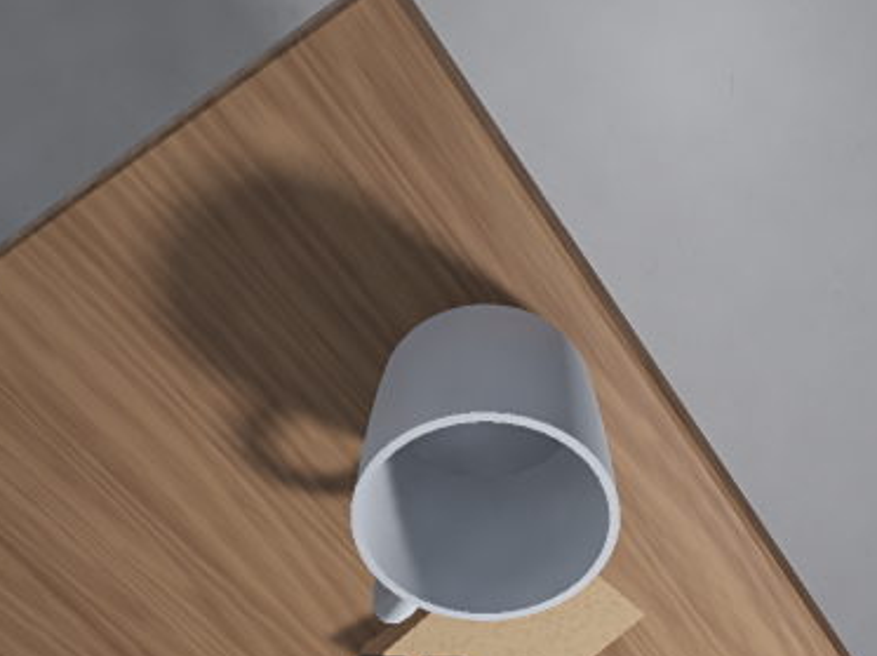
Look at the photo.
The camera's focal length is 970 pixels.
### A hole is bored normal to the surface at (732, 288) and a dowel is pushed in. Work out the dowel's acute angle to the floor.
about 90°

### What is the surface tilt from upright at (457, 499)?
about 4°

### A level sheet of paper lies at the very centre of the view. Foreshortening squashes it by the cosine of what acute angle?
about 29°

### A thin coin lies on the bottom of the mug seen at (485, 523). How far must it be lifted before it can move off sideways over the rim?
about 6.7 cm

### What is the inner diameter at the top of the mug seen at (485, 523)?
about 7.5 cm

